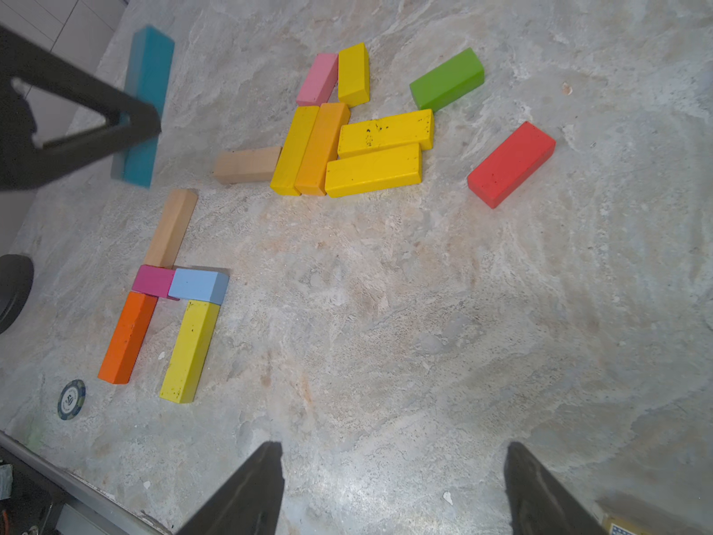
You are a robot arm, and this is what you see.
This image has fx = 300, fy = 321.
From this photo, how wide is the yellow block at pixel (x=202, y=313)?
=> Approximately 3.2 centimeters.
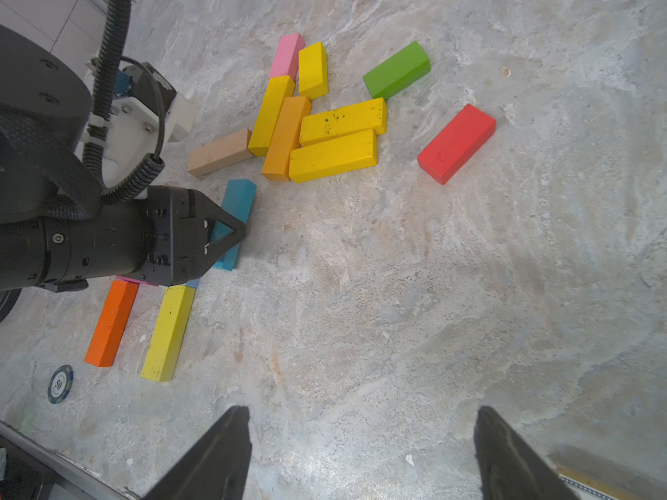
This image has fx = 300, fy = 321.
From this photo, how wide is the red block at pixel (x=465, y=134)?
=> Approximately 3.1 centimeters.
